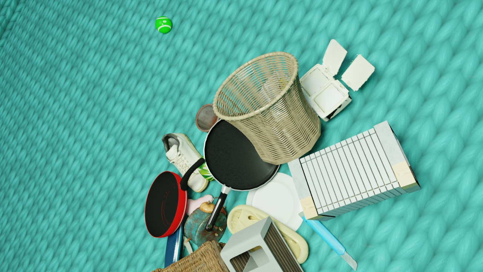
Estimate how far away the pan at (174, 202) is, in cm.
106.9
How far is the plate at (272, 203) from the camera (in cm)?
98.8
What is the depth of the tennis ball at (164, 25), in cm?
138.0
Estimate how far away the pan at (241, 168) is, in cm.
99.4
